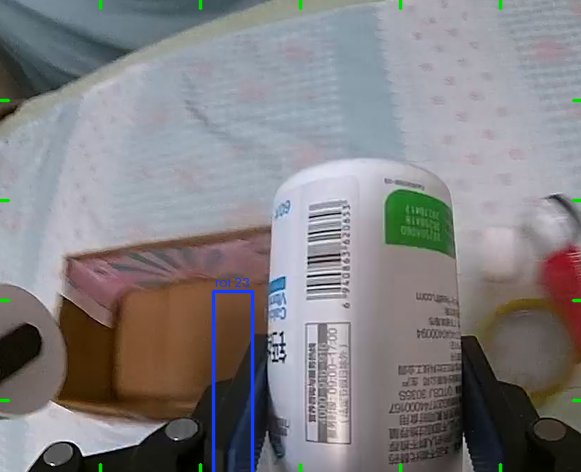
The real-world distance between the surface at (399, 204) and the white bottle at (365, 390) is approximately 4.2 centimetres.
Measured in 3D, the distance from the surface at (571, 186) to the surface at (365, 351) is 42.3 centimetres.
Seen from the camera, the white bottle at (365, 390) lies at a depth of 8.4 centimetres.
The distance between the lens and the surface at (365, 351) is 8.6 centimetres.
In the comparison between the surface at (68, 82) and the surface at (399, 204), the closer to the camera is the surface at (399, 204).
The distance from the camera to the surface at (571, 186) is 38.9 centimetres.
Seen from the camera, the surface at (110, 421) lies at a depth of 48.1 centimetres.
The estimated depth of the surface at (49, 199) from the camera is 69.1 centimetres.
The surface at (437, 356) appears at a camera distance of 8.8 centimetres.
